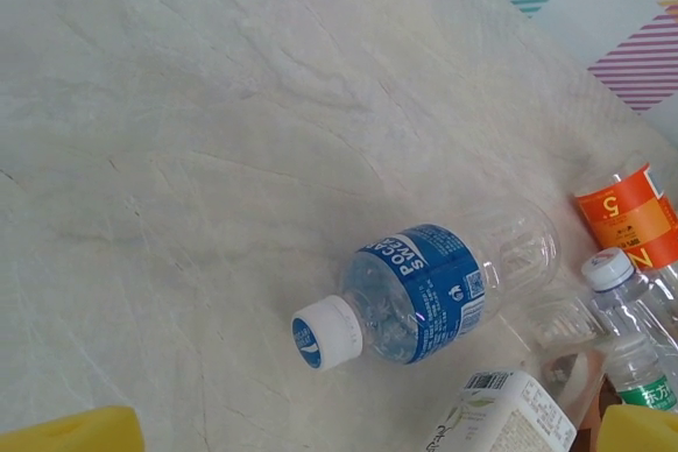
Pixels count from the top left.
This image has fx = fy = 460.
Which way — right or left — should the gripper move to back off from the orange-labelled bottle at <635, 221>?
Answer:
Left.
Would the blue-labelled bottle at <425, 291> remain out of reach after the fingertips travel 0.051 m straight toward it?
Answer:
Yep.
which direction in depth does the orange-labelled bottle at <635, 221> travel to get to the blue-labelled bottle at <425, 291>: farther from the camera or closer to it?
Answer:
Closer.
